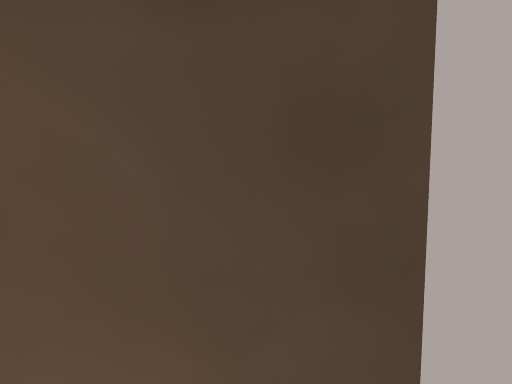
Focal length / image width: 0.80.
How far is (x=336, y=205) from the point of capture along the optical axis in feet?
2.114

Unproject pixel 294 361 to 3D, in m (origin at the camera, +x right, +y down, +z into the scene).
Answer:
(0.065, 0.285, 0.695)

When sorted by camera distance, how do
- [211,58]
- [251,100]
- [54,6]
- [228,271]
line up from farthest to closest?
[228,271] → [251,100] → [211,58] → [54,6]

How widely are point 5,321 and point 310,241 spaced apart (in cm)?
42.3

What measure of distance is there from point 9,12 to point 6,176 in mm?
174

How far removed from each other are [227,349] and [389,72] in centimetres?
48.8

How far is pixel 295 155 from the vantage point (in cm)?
59.4

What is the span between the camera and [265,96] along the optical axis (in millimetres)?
554

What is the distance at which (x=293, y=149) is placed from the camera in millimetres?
591

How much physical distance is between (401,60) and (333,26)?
0.129 m

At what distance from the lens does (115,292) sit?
54.6cm

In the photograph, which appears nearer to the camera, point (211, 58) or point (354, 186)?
point (211, 58)

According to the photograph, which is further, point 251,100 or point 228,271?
point 228,271

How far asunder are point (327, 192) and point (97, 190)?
1.079 ft

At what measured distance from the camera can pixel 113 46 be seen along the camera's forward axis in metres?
0.470

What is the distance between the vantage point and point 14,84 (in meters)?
0.443

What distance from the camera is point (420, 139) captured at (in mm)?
674

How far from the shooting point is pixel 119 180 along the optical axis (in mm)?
511

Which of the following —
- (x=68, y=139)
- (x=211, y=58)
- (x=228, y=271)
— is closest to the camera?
(x=68, y=139)

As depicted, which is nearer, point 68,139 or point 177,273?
point 68,139

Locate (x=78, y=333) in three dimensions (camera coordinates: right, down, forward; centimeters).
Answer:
(-23.3, 18.6, 54.1)

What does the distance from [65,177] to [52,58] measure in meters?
0.134

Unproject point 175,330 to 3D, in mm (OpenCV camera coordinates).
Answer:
(-116, 199, 595)
